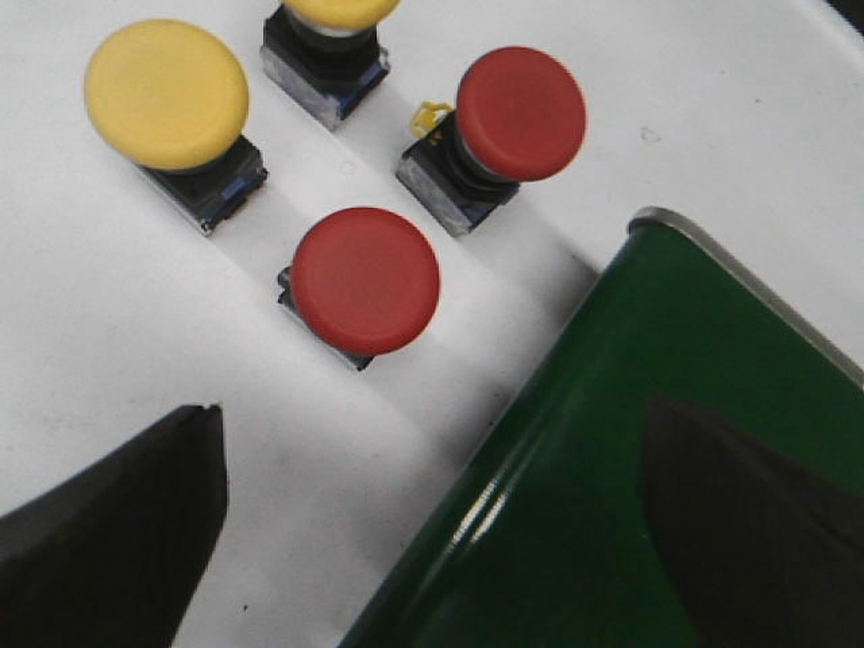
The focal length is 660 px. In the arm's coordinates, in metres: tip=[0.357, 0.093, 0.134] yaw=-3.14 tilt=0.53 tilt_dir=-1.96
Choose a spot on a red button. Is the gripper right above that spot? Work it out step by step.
Red button: pixel (520, 104)
Where the gripper would land: (343, 431)
Error right in the image ≈ 0.034 m
Error up in the image ≈ 0.095 m
Image right, in the arm's axes = (cos(yaw), sin(yaw)) = (cos(-3.14), sin(-3.14)) = (-1.000, -0.002)
Image up, in the arm's axes = (-sin(yaw), cos(yaw)) = (0.002, -1.000)
Move = error right * image right + error up * image up = 0.034 * (-1.000, -0.002) + 0.095 * (0.002, -1.000) = (-0.034, -0.095) m
New position = tip + move = (0.357, 0.093) + (-0.034, -0.095) = (0.323, -0.002) m
Length of the move = sqrt((-0.034)^2 + (-0.095)^2) = 0.101 m
Lined up (within 0.02 m)? 0.101 >= 0.02, so no
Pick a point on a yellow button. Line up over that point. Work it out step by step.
Yellow button: pixel (166, 91)
Where the gripper would land: (343, 431)
Error right in the image ≈ -0.056 m
Error up in the image ≈ 0.086 m
Image right, in the arm's axes = (cos(yaw), sin(yaw)) = (cos(-3.14), sin(-3.14)) = (-1.000, -0.002)
Image up, in the arm's axes = (-sin(yaw), cos(yaw)) = (0.002, -1.000)
Move = error right * image right + error up * image up = -0.056 * (-1.000, -0.002) + 0.086 * (0.002, -1.000) = (0.056, -0.086) m
New position = tip + move = (0.357, 0.093) + (0.056, -0.086) = (0.413, 0.007) m
Length of the move = sqrt(0.056^2 + (-0.086)^2) = 0.103 m
Lined up to begin with (within 0.02 m)? 0.103 >= 0.02, so no
